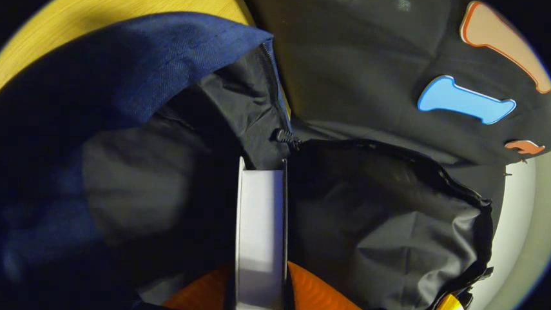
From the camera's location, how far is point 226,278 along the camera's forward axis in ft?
0.330

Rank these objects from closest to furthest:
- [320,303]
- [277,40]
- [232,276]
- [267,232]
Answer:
[320,303] < [232,276] < [267,232] < [277,40]

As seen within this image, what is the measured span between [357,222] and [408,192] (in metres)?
0.057

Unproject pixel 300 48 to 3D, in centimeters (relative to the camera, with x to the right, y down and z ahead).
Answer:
(4.7, -22.1, 32.9)

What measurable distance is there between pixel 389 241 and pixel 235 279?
0.119 metres

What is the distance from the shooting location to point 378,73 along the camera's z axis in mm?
342

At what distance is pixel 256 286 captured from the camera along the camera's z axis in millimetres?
106

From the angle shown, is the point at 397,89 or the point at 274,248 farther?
the point at 397,89

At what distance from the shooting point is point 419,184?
6.07 inches

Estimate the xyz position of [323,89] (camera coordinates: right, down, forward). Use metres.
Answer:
(0.109, -0.172, 0.442)

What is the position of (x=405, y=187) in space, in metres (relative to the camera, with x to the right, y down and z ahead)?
(0.117, 0.030, 0.156)

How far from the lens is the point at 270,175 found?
0.490ft

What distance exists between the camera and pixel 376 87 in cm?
39.3

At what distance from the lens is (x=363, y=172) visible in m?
0.176

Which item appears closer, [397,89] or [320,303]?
[320,303]

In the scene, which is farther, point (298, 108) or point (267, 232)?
point (298, 108)

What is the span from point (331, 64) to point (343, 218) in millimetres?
329

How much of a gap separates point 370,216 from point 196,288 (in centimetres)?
13.9

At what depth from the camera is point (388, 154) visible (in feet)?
0.584

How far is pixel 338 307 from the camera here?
72mm

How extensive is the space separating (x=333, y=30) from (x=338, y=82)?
0.153 metres

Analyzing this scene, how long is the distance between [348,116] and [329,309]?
542mm

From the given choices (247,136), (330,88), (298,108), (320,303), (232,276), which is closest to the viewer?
(320,303)
